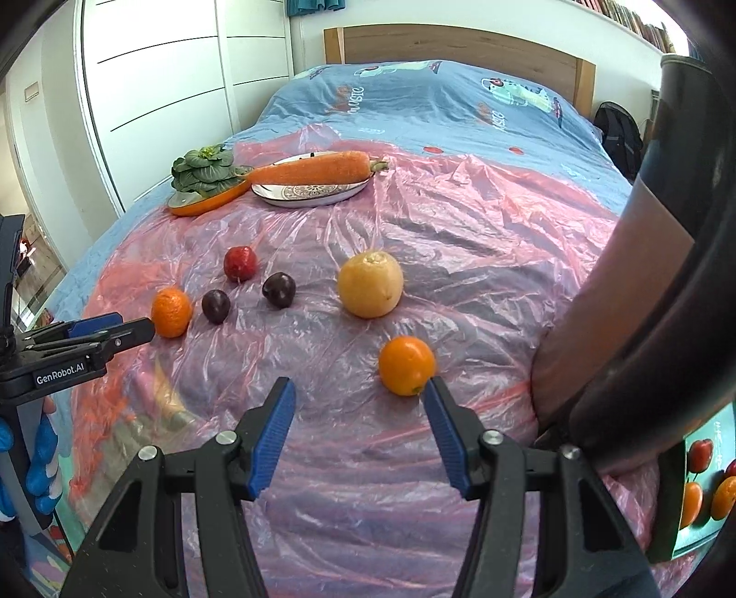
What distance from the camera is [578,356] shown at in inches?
4.98

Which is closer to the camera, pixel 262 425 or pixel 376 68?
pixel 262 425

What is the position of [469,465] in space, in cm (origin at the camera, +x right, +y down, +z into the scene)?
(3.1, 4.4, 6.7)

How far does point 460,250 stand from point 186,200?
0.453 metres

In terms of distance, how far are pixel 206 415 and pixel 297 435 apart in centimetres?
7.0

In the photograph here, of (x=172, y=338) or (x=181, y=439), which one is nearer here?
(x=181, y=439)

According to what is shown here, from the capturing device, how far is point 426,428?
0.156m

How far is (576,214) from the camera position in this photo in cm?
31.9

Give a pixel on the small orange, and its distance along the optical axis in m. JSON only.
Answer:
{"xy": [406, 365], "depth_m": 0.167}

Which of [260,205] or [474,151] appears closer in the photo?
[260,205]

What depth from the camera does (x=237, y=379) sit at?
0.186m

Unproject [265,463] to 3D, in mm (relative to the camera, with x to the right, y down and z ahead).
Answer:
(-29, 48, 74)

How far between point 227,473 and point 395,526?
10.6cm

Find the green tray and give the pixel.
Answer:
(676, 529)

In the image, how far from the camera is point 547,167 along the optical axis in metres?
0.484

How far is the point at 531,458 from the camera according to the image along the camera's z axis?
65mm

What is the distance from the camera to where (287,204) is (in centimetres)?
34.5

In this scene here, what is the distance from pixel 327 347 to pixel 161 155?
1135 millimetres

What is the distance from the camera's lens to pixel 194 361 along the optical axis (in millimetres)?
196
